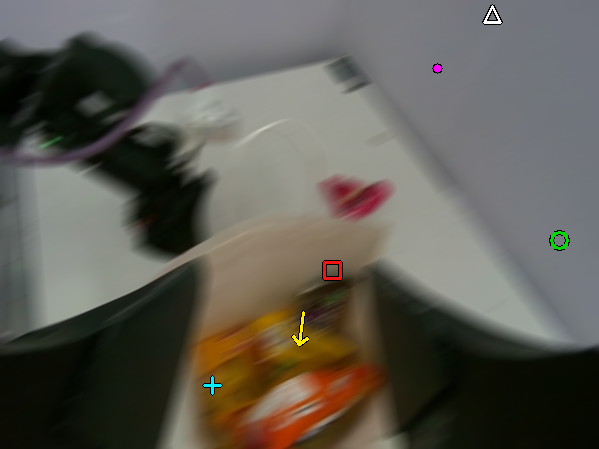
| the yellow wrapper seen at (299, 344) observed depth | 379 millimeters. |
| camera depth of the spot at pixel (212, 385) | 431 millimeters. |
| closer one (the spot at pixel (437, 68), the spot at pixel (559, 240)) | The spot at pixel (559, 240). |
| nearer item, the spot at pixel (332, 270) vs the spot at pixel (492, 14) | The spot at pixel (332, 270). |
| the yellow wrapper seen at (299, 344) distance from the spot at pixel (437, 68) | 528 millimeters. |
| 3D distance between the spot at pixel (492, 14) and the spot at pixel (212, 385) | 617 millimeters. |
